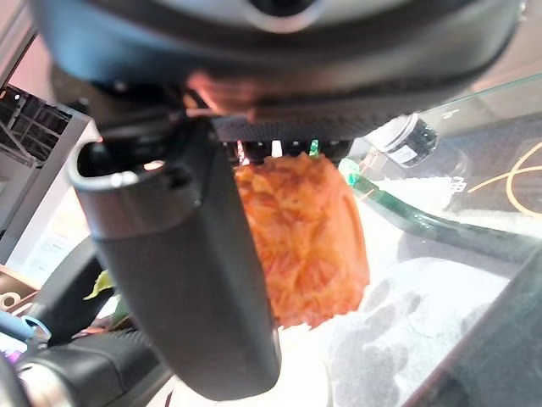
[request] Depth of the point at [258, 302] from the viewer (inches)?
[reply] 3.0 inches
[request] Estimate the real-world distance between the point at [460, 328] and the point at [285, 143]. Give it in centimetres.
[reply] 25.0 centimetres
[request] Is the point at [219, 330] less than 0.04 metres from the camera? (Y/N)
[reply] N
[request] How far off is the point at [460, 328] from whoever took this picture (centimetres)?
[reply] 23.5 centimetres
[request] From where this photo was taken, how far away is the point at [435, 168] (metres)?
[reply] 0.376 metres
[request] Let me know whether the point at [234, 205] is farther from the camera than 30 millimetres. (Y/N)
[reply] Y
